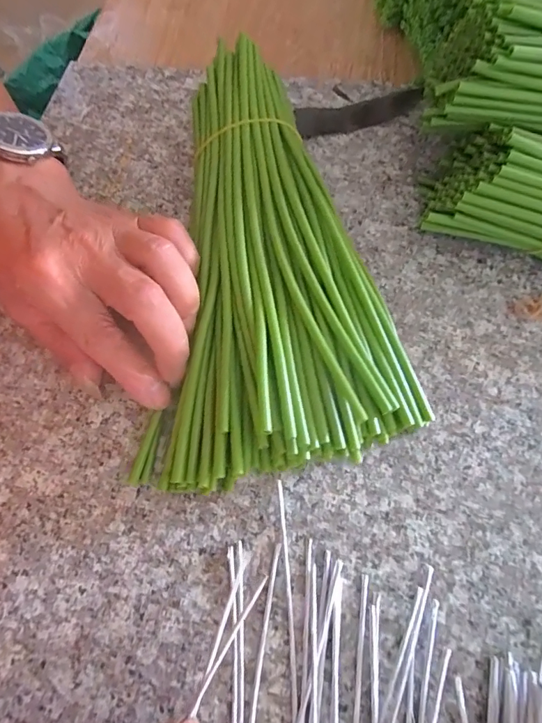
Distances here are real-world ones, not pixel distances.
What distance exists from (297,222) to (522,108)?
13.9 centimetres

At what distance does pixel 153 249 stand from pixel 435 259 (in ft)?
0.57

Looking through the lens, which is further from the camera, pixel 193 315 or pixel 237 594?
pixel 193 315

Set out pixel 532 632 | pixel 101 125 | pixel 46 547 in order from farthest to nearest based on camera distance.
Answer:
pixel 101 125
pixel 46 547
pixel 532 632

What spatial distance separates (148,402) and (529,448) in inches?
7.94

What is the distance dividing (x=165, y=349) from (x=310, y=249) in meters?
0.09

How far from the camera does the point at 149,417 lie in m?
0.23

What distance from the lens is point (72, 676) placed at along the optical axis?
18.7 cm

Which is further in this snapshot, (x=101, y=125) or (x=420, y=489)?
(x=101, y=125)

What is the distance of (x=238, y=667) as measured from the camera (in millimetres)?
186

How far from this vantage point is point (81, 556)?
207 mm

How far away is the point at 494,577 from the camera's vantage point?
196 mm

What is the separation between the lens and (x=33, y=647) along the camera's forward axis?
7.57 inches

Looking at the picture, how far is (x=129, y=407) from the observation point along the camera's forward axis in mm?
236

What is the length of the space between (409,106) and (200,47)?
0.669ft

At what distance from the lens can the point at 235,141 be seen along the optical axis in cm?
25.4

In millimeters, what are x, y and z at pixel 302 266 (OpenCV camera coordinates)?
(17, -51, 222)

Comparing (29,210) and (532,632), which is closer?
(532,632)

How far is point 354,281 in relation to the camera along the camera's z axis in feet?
0.73

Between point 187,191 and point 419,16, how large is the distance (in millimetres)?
239

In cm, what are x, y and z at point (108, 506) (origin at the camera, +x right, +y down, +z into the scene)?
(-8.5, 7.6, 21.5)

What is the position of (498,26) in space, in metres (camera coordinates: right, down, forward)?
(0.117, -0.172, 0.212)

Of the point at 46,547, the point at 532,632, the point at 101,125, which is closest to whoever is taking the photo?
the point at 532,632
